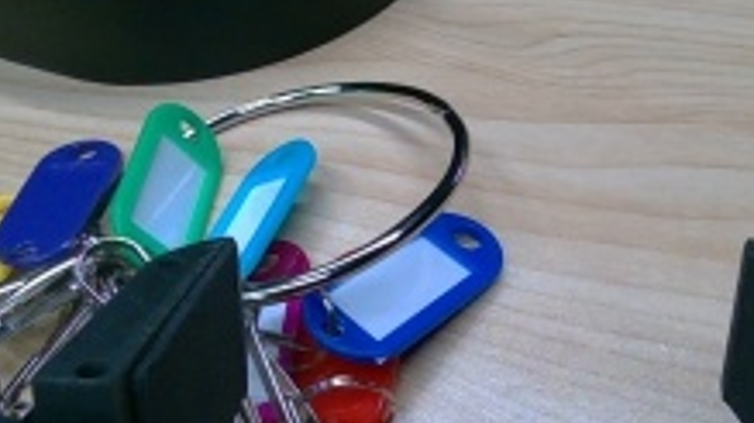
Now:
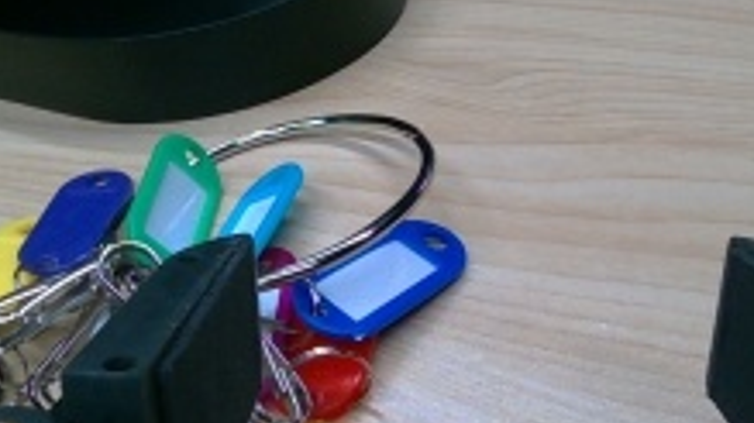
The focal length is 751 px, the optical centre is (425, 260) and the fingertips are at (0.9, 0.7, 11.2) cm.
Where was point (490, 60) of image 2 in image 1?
[527, 19]
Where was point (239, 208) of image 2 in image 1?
[242, 190]
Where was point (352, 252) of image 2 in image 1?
[374, 257]
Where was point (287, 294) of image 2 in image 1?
[296, 304]
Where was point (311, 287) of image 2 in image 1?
[325, 297]
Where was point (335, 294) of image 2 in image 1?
[353, 304]
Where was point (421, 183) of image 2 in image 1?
[455, 174]
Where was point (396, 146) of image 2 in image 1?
[421, 120]
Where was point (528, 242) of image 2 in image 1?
[573, 241]
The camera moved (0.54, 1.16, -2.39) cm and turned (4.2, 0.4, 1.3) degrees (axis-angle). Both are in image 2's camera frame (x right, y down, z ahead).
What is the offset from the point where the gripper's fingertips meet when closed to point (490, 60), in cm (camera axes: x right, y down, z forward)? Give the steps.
In image 1: (527, 19)
Lens distortion: small
With the camera's turn undone = (527, 19) rotated by (-4.2, -0.4, -1.3) degrees = (515, 76)
Disparity in x = 515 - 490 = 25 px
Pixels from centre = 515 - 425 = 90 px
Depth = (focal length * move right - pixels from centre * move ahead) / disparity = (751 * 0.54 - 90 * (-2.39)) / 25 = (405.54 - (-215.1)) / 25 = 620.64 / 25 = 24.8 cm
Right of the camera = (x - centre x) * depth / focal length = (490 - 425) * 24.8 / 751 = 2.1 cm
Down from the camera = (y - centre y) * depth / focal length = (60 - 260) * 24.8 / 751 = -6.6 cm
Offset = (right, down, depth) - fingertips = (2.1, -6.6, 24.8) - (0.9, 0.7, 11.2) = (1.2, -7.3, 13.6) cm
If I closed now, would that point be between the fingertips? no
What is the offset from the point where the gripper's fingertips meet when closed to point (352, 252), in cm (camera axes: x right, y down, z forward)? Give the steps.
In image 1: (374, 257)
Lens distortion: small
With the camera's turn undone = (374, 257) rotated by (-4.2, -0.4, -1.3) degrees = (369, 313)
Disparity in y = 313 - 252 = 61 px
Pixels from centre = 313 - 260 = 53 px
Depth = (focal length * move down - pixels from centre * move ahead) / disparity = (751 * 1.16 - 53 * (-2.39)) / 61 = (871.16 - (-126.67)) / 61 = 997.83 / 61 = 16.4 cm
Right of the camera = (x - centre x) * depth / focal length = (352 - 425) * 16.4 / 751 = -1.6 cm
Down from the camera = (y - centre y) * depth / focal length = (252 - 260) * 16.4 / 751 = -0.2 cm
Offset = (right, down, depth) - fingertips = (-1.6, -0.2, 16.4) - (0.9, 0.7, 11.2) = (-2.5, -0.9, 5.2) cm
If I closed now, would that point be between the fingertips? no
